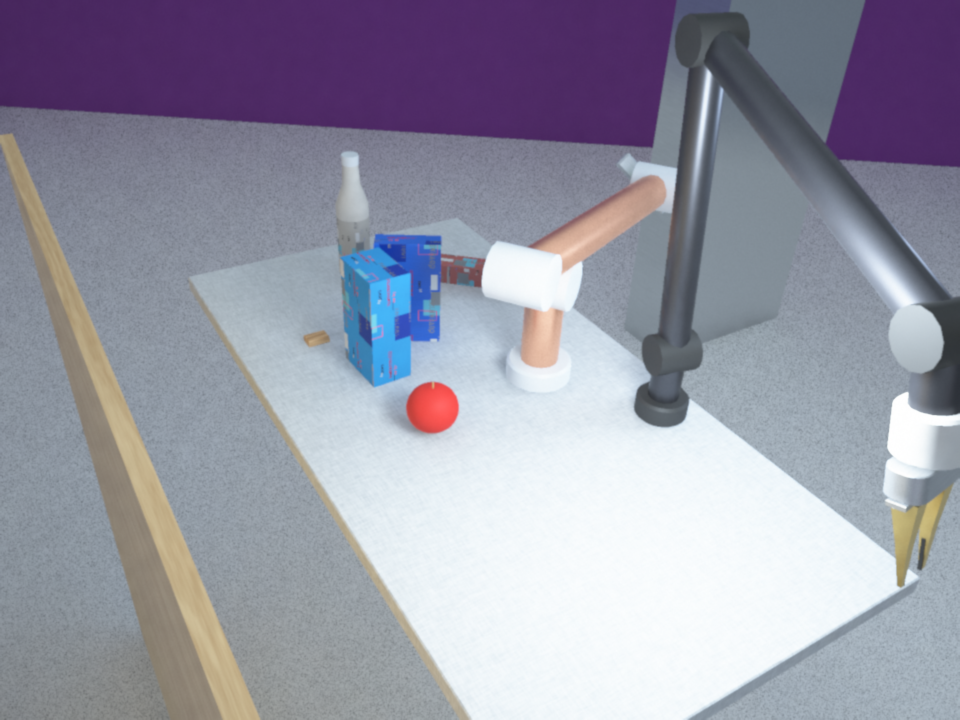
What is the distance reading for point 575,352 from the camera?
4.686 ft

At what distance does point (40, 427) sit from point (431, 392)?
74.20 inches

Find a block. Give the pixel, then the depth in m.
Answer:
(316, 338), 1.409 m

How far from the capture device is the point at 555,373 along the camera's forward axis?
1316mm

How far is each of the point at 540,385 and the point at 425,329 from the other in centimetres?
23.1

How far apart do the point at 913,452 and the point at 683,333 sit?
17.98 inches

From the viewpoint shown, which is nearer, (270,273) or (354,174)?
(354,174)

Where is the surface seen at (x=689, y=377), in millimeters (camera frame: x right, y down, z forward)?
(725, 61, 2944)

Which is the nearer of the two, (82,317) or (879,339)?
(82,317)

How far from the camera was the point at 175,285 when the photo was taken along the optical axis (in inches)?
130.68

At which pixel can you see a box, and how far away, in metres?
[376, 316], 1.254 metres

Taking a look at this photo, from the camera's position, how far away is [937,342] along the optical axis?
2.358ft

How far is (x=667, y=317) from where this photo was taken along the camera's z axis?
1193 millimetres

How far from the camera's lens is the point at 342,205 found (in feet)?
5.019

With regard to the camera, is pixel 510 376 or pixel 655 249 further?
pixel 655 249

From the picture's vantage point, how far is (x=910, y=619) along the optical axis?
2119 mm

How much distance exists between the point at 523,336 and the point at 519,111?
365.7 centimetres

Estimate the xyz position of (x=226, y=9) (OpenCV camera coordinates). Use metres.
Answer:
(-1.345, -1.860, 4.517)

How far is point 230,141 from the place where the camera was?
181.13 inches
